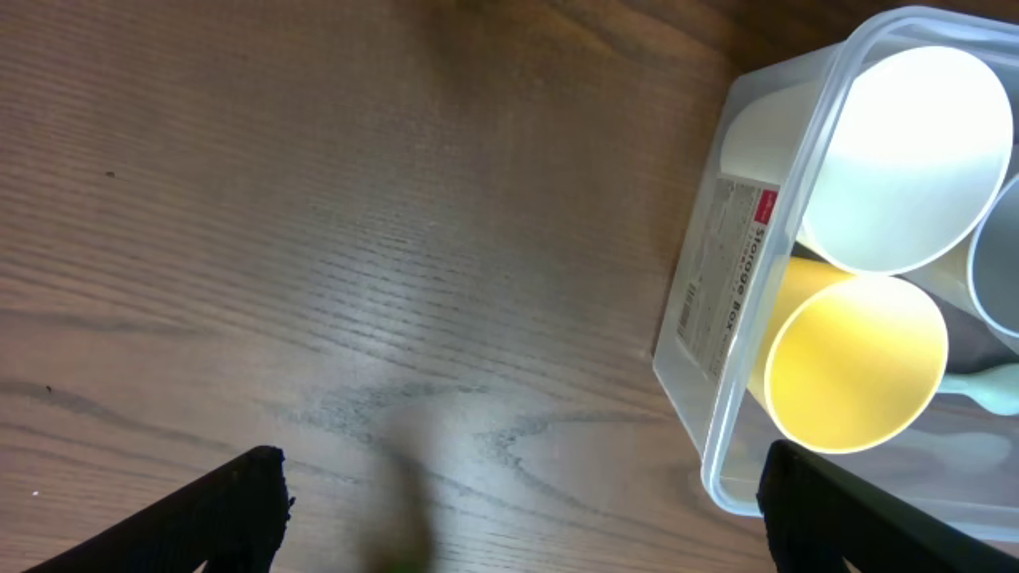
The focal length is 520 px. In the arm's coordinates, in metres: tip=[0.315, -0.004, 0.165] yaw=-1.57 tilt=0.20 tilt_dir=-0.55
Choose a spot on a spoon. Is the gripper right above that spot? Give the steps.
Spoon: pixel (989, 387)
Going straight down, the gripper lands at: (476, 255)
Offset right in the picture ≈ 0.292 m
Offset up in the picture ≈ -0.077 m
Picture right, in the arm's axes = (cos(yaw), sin(yaw)) = (cos(-1.57), sin(-1.57)) = (0.001, -1.000)
Picture up, in the arm's axes = (-sin(yaw), cos(yaw)) = (1.000, 0.001)
Move = offset right × picture right + offset up × picture up = 0.292 × (0.001, -1.000) + (-0.077) × (1.000, 0.001) = (-0.077, -0.292) m
Target = tip + move = (0.315, -0.004) + (-0.077, -0.292) = (0.238, -0.296) m
Distance to move = √((-0.077)² + (-0.292)²) = 0.302 m
Lined up (within 0.02 m)? 0.302 ≥ 0.02, so no
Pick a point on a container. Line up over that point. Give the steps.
Container: pixel (946, 463)
Going straight down, the gripper lands at: (476, 255)
Offset right in the picture ≈ 0.304 m
Offset up in the picture ≈ -0.144 m
Picture right, in the arm's axes = (cos(yaw), sin(yaw)) = (cos(-1.57), sin(-1.57)) = (0.001, -1.000)
Picture up, in the arm's axes = (-sin(yaw), cos(yaw)) = (1.000, 0.001)
Move = offset right × picture right + offset up × picture up = 0.304 × (0.001, -1.000) + (-0.144) × (1.000, 0.001) = (-0.144, -0.304) m
Target = tip + move = (0.315, -0.004) + (-0.144, -0.304) = (0.171, -0.308) m
Distance to move = √((-0.144)² + (-0.304)²) = 0.336 m
Lined up before the move (within 0.02 m)? 0.336 ≥ 0.02, so no
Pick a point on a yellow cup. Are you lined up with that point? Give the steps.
Yellow cup: pixel (854, 347)
Going straight down, the gripper lands at: (476, 255)
Offset right in the picture ≈ 0.167 m
Offset up in the picture ≈ -0.031 m
Picture right, in the arm's axes = (cos(yaw), sin(yaw)) = (cos(-1.57), sin(-1.57)) = (0.001, -1.000)
Picture up, in the arm's axes = (-sin(yaw), cos(yaw)) = (1.000, 0.001)
Move = offset right × picture right + offset up × picture up = 0.167 × (0.001, -1.000) + (-0.031) × (1.000, 0.001) = (-0.031, -0.167) m
Target = tip + move = (0.315, -0.004) + (-0.031, -0.167) = (0.284, -0.171) m
Distance to move = √((-0.031)² + (-0.167)²) = 0.170 m
Lined up (within 0.02 m)? 0.170 ≥ 0.02, so no
